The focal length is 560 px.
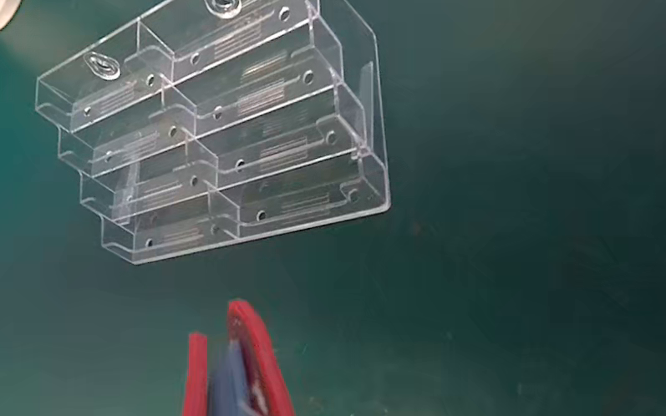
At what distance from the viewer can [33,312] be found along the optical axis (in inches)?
17.24

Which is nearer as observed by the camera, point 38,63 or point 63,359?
point 63,359

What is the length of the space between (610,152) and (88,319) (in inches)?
13.45

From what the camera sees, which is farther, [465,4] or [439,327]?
[465,4]

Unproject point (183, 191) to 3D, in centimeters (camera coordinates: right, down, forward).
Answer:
(-9.9, -1.0, 35.6)

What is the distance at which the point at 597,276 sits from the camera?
10.28 inches

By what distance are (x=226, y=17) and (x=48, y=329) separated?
284 millimetres

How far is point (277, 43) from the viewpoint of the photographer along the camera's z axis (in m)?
0.29

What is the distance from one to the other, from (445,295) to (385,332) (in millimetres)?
34

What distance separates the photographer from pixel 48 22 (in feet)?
1.84

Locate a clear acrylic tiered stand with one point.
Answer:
[224, 110]

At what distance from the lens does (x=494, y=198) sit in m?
0.29

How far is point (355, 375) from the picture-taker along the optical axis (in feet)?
0.96

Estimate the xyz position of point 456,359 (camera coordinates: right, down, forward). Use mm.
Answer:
(52, 64, 276)

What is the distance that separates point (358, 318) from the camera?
0.30 meters

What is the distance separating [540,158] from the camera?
0.28m

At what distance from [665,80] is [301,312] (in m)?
0.19

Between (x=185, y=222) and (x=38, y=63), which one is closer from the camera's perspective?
(x=185, y=222)
